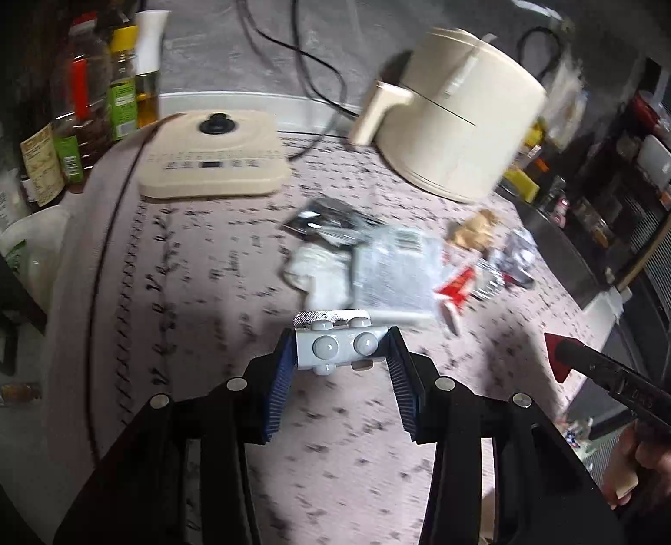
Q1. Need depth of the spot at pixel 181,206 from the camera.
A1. Around 23.3 centimetres.

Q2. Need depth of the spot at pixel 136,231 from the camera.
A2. Around 19.8 centimetres.

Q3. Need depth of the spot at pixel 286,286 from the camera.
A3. Around 21.2 centimetres.

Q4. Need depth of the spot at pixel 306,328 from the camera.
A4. Around 12.4 centimetres.

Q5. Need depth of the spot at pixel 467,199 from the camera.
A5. Around 38.8 centimetres.

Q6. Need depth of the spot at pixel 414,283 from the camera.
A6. Around 20.3 centimetres.

